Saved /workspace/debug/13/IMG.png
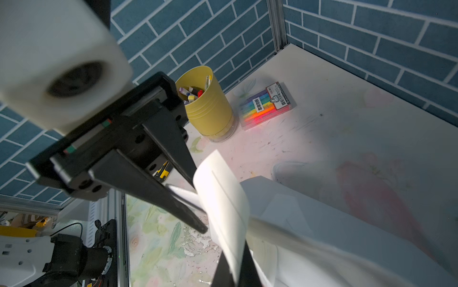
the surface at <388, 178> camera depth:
28.6cm.
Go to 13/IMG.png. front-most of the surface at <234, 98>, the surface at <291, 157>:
The surface at <291, 157>.
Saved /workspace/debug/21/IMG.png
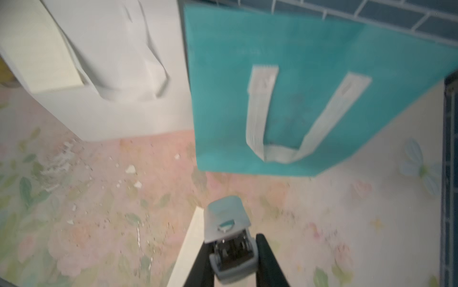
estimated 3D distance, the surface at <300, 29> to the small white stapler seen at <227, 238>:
15.2cm.
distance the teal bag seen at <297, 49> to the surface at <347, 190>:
31.1cm.
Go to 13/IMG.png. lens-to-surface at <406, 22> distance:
27.6cm.
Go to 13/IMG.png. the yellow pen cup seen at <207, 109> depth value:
36.4cm.
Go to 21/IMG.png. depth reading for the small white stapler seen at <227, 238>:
7.8cm.
